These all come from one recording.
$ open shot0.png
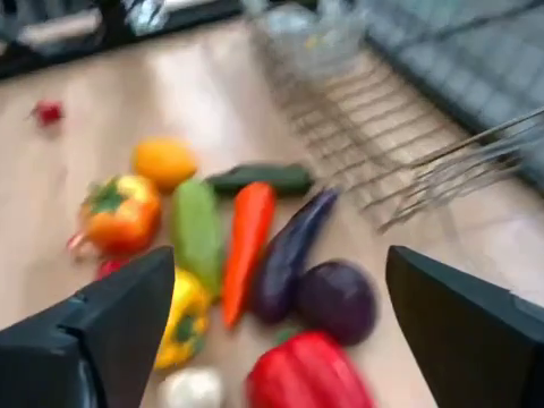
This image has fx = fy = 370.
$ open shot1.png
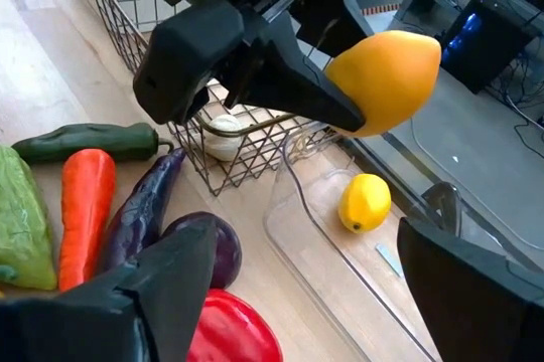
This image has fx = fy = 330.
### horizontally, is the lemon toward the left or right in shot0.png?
Left.

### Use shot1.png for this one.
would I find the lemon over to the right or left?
Right.

